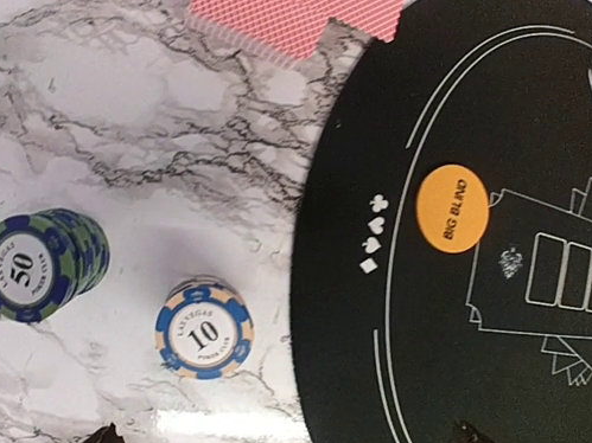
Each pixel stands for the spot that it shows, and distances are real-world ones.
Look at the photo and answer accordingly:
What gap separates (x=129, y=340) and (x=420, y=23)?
0.787 ft

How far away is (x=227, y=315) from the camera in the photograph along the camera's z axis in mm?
157

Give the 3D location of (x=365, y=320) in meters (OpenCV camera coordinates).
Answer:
(0.037, 0.051, 0.203)

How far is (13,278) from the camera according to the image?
0.120 metres

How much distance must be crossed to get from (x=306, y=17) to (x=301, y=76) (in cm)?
3.2

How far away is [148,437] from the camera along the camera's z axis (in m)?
0.180

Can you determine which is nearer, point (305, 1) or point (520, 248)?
point (305, 1)

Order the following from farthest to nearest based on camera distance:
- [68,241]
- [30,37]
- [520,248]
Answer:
[520,248]
[30,37]
[68,241]

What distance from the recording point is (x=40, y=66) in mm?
171

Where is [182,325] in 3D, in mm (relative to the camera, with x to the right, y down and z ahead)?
(-46, 42, 153)

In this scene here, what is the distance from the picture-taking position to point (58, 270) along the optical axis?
124 mm

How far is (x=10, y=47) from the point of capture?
166mm

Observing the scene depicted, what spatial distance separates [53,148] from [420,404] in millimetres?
245

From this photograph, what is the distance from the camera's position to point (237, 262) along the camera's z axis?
0.192 metres

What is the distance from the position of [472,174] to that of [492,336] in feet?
0.329

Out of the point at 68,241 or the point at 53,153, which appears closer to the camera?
the point at 68,241

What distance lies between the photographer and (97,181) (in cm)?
17.8

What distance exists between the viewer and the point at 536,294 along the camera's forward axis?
0.753 feet

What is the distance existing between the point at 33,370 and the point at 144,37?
18.4 cm

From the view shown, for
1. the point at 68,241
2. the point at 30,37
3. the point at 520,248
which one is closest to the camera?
the point at 68,241

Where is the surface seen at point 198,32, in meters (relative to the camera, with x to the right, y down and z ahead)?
(-0.050, -0.099, 0.189)

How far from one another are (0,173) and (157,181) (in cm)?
8.7

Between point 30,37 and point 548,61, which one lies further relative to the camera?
point 548,61
